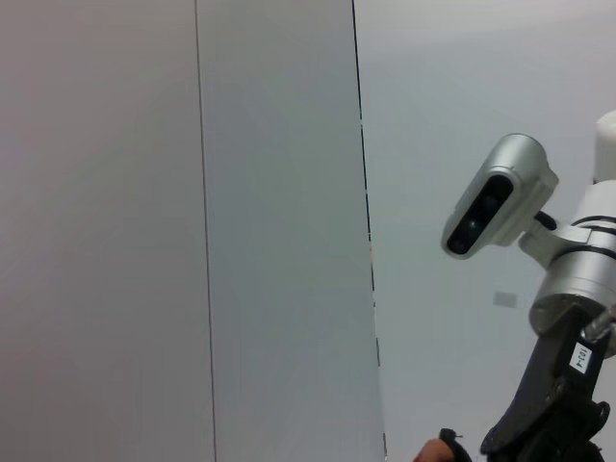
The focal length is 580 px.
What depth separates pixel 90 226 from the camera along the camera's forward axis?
459mm

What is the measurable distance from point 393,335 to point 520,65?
0.41 metres

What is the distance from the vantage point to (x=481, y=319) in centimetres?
81.3

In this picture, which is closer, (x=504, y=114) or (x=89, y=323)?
(x=89, y=323)

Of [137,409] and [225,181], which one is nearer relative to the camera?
[137,409]

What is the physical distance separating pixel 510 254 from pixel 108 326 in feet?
1.80

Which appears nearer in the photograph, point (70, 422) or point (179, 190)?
point (70, 422)

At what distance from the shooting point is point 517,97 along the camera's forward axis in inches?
31.24

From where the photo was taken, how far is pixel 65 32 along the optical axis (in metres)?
0.46

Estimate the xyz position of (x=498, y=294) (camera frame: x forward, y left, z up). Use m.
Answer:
(0.804, -0.268, -0.083)

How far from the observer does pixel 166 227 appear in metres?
0.53

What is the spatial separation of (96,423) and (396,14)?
0.69 metres

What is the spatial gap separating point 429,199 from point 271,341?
335 mm

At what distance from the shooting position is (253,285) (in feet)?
2.06

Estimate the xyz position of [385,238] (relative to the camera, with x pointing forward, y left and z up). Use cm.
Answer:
(86.9, -12.4, -0.7)

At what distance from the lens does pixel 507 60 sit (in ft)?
2.62

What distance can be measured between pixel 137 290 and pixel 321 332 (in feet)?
1.01

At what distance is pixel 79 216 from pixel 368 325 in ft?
1.66

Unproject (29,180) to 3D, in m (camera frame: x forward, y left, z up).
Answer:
(0.417, 0.192, 0.038)

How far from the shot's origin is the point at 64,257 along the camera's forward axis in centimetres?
43.7

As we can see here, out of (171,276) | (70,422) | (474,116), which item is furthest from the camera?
(474,116)

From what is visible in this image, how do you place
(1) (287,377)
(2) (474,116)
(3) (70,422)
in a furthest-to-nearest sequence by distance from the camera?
(2) (474,116), (1) (287,377), (3) (70,422)

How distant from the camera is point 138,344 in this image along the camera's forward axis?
1.604 ft
